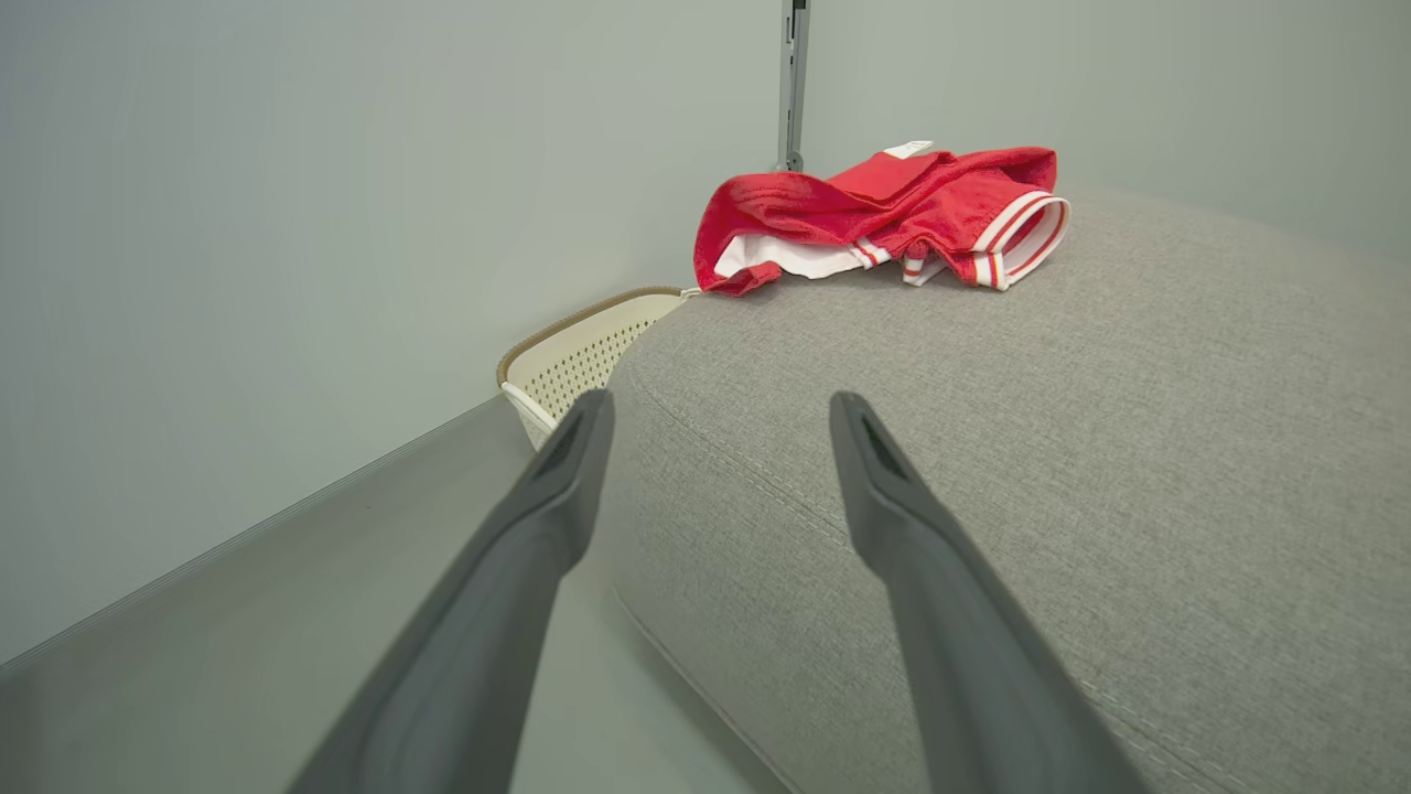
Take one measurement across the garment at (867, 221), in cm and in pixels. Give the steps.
Real span ≈ 23.6 cm
Opposite edges: (700, 225), (1066, 217)
Span in the image = √((1066 − 700)² + (225 − 217)²) = 366 px
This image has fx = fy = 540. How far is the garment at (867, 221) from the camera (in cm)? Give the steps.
Distance = focal length × real span / span in the image = 540 × 23.6 / 366 = 34.8 cm
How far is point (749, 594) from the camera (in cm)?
26.3
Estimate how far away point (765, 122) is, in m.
0.880
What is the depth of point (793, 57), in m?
0.906
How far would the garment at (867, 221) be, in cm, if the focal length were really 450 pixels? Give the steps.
Distance = focal length × real span / span in the image = 450 × 23.6 / 366 = 29.0 cm
